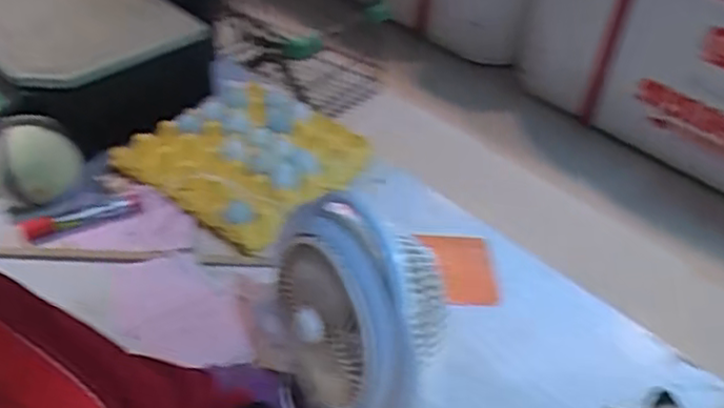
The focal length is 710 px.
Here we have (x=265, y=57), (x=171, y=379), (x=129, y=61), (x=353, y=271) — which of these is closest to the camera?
(x=171, y=379)

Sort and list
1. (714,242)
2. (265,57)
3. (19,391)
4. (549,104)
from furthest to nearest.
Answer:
(549,104), (714,242), (265,57), (19,391)

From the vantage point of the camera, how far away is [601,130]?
246.3cm

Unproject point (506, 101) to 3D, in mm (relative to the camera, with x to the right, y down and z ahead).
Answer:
(547, -388, 2681)

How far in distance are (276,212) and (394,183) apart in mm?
249

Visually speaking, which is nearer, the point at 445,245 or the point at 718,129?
the point at 445,245

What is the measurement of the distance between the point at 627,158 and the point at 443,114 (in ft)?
2.143

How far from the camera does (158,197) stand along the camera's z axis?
101.6 cm

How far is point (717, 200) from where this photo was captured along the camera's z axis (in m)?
2.223

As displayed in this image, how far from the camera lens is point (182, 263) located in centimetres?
94.4

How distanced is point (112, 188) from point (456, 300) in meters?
0.520

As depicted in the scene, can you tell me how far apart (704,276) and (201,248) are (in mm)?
1747

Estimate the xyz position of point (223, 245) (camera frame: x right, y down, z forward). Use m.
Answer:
(-0.189, 0.057, 0.970)

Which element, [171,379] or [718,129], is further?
[718,129]

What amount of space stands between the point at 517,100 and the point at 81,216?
80.67 inches

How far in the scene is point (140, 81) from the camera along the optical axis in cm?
104.8

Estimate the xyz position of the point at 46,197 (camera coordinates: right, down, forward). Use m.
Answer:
(-0.421, -0.009, 0.949)

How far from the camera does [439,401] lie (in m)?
0.817

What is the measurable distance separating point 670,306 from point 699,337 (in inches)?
5.11

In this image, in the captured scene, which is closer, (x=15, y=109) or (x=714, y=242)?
(x=15, y=109)

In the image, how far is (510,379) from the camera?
852 millimetres

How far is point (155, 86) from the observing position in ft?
3.476

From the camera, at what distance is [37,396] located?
258mm
